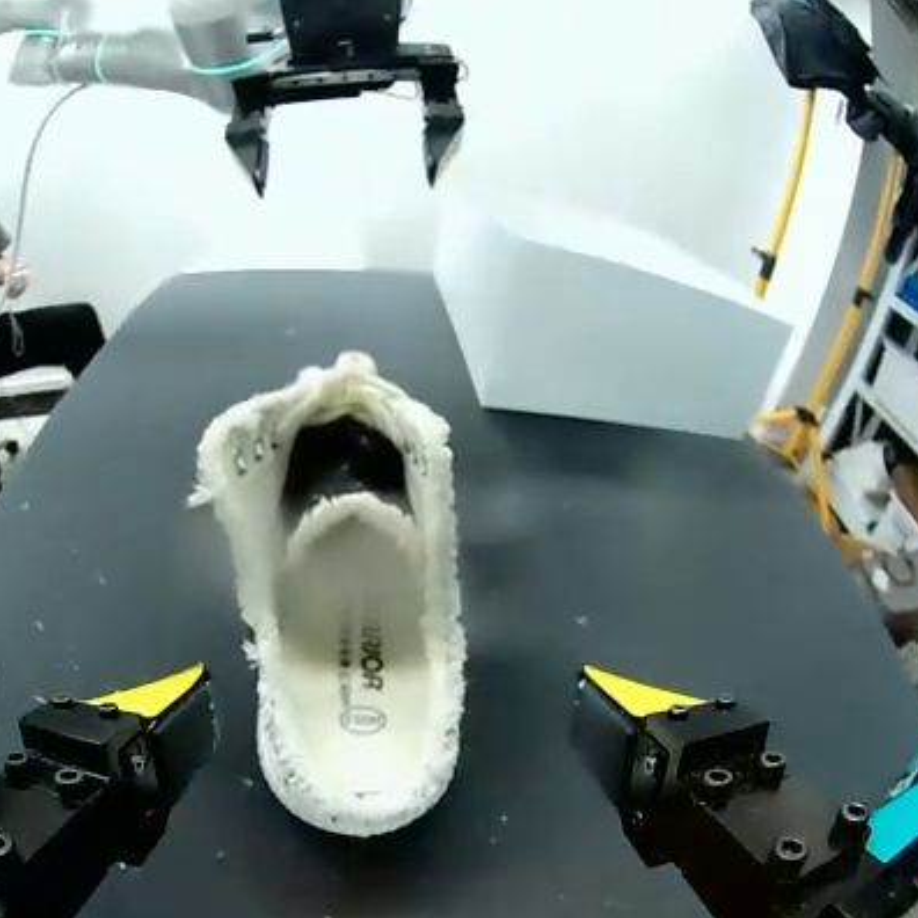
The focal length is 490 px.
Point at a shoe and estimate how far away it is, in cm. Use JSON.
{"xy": [344, 606], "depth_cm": 19.7}
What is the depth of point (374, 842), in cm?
15.3
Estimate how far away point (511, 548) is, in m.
0.276
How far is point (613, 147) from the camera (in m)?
1.162
